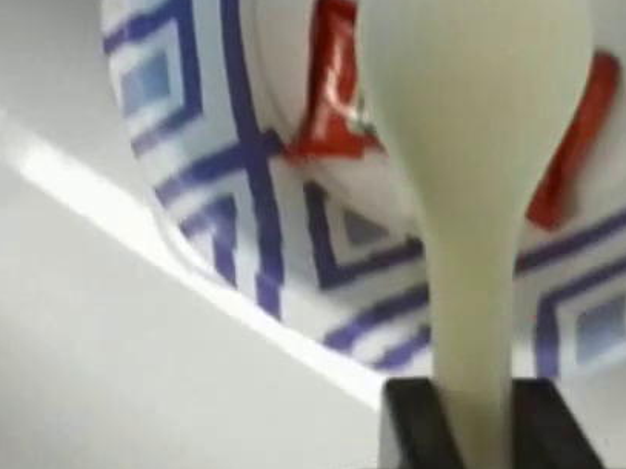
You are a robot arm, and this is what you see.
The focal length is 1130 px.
Tell me which of the pale spoon located at x=474, y=73 and the spot at x=560, y=285 sits nearer to the lens.
Should be the pale spoon located at x=474, y=73.
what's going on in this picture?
a gripper is holding a pale spoon over a blue and white patterned plate with shiny red items on it, on a light surface.
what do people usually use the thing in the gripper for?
it's normally used for scooping, stirring or eating food.
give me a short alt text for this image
pale spoon held above a patterned plate
Need the camera-distance difference: the spot at x=583, y=191 minus the spot at x=452, y=22. Give it in millimetres.
67 mm.
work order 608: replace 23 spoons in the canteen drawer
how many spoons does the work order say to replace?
23 spoons
